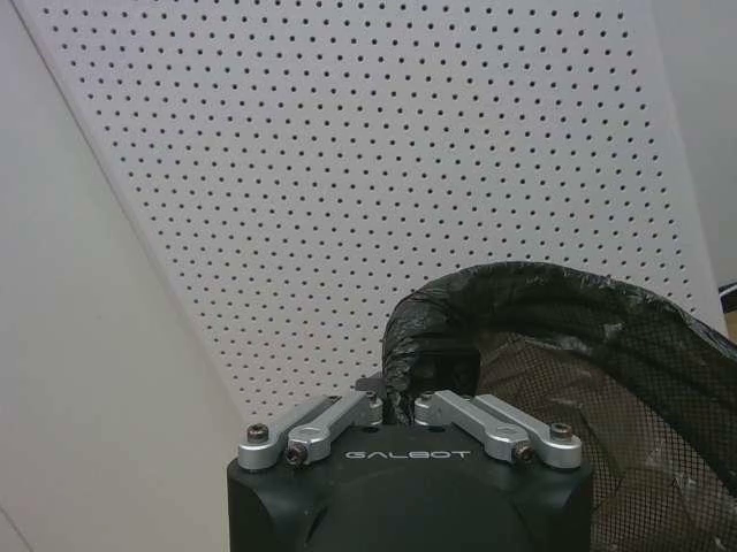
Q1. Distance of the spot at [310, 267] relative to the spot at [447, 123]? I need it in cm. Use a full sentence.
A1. The Euclidean distance from the spot at [447, 123] to the spot at [310, 267] measures 19.4 centimetres.

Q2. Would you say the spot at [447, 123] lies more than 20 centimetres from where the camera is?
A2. yes

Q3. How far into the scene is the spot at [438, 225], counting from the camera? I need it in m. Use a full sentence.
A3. The estimated depth of the spot at [438, 225] from the camera is 0.448 metres.

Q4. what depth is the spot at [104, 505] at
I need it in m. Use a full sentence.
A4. From where the picture was taken, the spot at [104, 505] is about 0.631 metres away.

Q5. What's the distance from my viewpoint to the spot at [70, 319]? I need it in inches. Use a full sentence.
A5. The range from the camera to the spot at [70, 319] is 21.8 inches.

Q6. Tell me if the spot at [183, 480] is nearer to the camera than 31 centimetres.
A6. no

